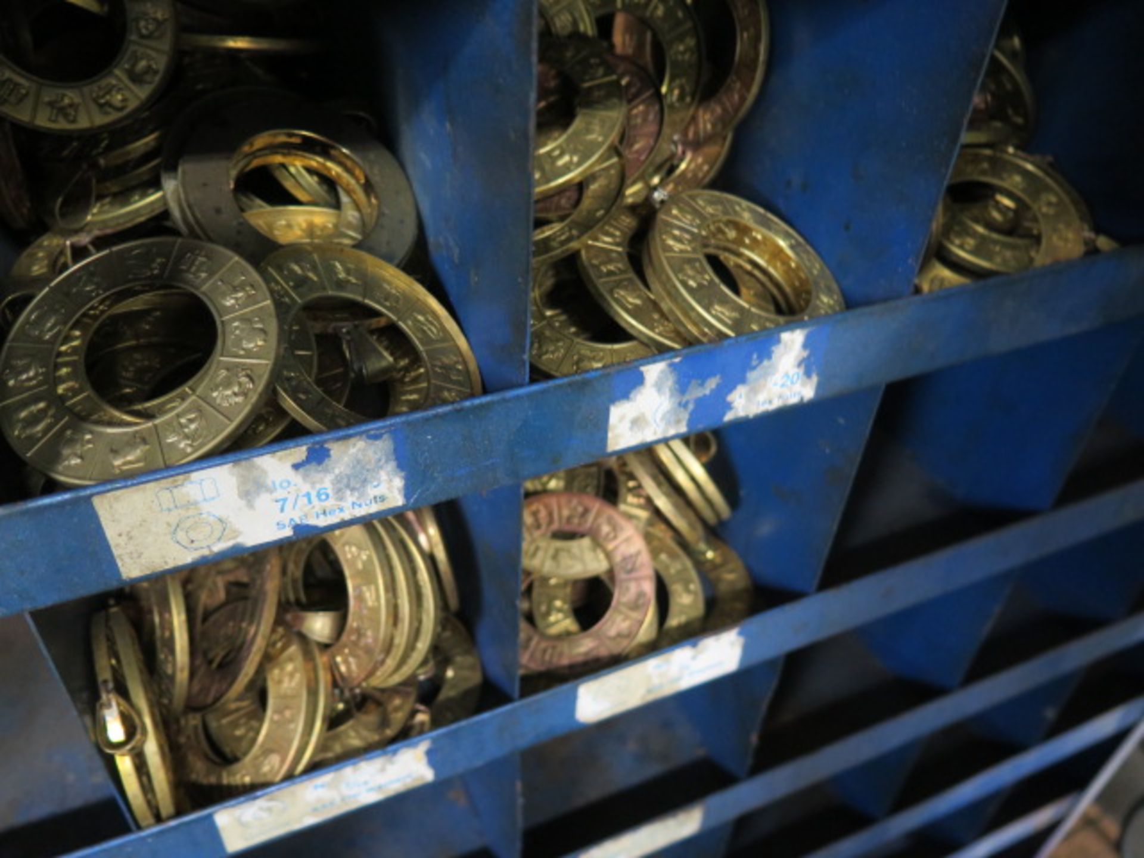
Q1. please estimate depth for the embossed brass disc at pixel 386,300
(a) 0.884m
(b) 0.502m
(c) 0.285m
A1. (c) 0.285m

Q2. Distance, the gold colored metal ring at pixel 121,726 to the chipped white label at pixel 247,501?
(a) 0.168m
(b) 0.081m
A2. (b) 0.081m

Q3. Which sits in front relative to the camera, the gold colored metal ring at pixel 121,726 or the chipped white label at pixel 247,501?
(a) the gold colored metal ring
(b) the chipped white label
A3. (b) the chipped white label

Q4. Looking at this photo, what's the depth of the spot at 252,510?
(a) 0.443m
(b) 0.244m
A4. (b) 0.244m

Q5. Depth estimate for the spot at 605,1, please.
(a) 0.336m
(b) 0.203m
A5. (a) 0.336m

